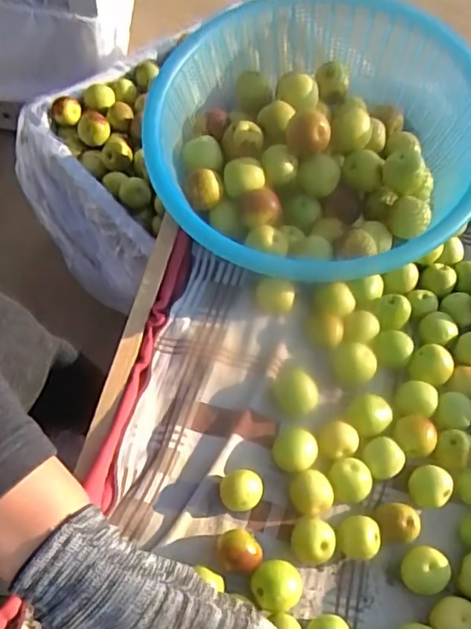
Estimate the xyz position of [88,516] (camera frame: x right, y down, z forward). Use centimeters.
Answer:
(-7.6, 10.6, 28.9)

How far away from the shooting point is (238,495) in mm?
404

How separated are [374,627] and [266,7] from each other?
0.50 m

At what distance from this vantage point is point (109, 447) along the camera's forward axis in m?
0.41

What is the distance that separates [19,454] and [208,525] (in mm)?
173

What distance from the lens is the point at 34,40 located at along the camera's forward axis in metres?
0.83

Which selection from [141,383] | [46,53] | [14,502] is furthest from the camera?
[46,53]

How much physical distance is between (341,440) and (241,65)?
1.179 feet

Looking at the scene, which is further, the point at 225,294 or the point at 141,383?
the point at 225,294

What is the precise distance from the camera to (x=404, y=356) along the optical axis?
480 millimetres

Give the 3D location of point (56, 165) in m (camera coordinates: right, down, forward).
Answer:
(-0.207, -0.166, 0.703)

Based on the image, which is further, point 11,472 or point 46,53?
point 46,53

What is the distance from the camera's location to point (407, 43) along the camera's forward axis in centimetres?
53.6

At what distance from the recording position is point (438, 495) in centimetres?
42.1

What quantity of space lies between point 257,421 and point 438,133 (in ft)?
1.00

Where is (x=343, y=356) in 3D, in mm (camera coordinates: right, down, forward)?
(91, 39, 477)

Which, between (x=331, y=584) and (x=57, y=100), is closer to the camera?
(x=331, y=584)

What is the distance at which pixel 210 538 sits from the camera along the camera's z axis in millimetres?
403

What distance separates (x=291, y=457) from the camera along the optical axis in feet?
1.41

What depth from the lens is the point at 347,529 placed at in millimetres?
408

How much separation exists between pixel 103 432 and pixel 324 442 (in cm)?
16.7

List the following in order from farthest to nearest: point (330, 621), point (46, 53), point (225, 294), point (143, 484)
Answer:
point (46, 53) → point (225, 294) → point (143, 484) → point (330, 621)

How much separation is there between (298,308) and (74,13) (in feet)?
1.79
